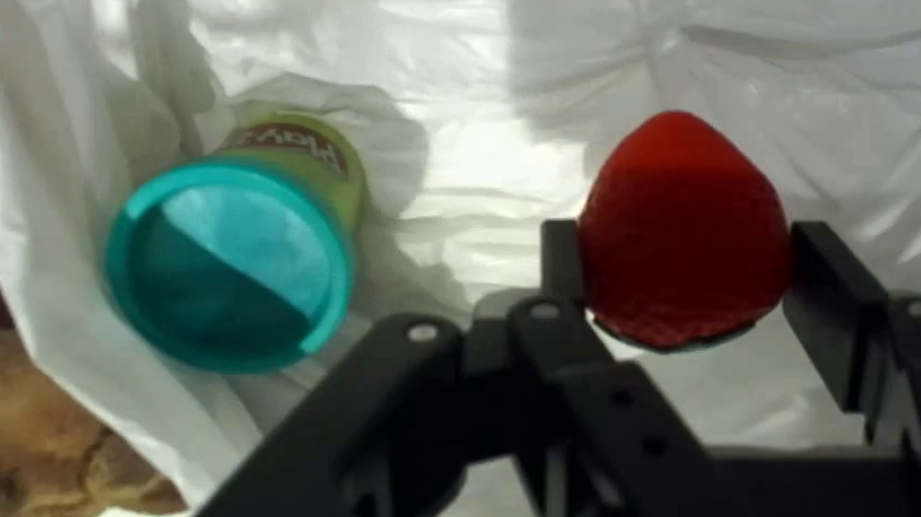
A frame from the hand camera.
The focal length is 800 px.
Q1. which way should the teal lid move sideways to be horizontally centered in the image? one word please.
A1. right

Q2. Would the robot find the teal lid too wide for its fingers, which open to 0.03 m?
A2. yep

